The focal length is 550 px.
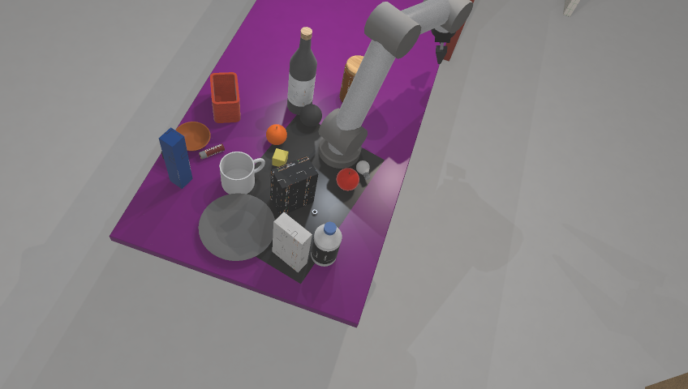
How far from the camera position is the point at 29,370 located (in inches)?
70.27

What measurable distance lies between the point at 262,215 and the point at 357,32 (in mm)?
787

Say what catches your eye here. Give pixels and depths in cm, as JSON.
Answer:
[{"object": "mug", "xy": [238, 170], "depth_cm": 153.3}, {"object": "bulb", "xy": [363, 168], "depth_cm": 155.6}, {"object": "box", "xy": [291, 241], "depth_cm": 129.2}, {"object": "plate", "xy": [236, 227], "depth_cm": 144.4}]

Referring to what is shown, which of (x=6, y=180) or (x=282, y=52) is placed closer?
(x=282, y=52)

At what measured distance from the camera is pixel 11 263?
1953mm

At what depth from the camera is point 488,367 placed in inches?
78.30

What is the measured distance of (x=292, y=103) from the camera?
5.341ft

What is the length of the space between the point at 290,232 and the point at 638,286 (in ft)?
5.476

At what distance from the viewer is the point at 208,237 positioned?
1.410 meters

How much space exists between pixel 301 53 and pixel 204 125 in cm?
34.8

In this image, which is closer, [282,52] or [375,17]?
[375,17]

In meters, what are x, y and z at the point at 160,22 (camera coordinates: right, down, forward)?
(-0.882, -0.828, 2.632)

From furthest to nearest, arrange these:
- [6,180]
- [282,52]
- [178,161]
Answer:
[6,180]
[282,52]
[178,161]

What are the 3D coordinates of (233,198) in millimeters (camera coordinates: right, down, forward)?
(-298, 12, 1473)

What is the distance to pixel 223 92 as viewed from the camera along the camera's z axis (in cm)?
166.1

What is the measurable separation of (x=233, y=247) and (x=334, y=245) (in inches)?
10.85

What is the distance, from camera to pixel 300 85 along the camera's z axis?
1.550 metres

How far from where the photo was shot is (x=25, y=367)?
1788 mm
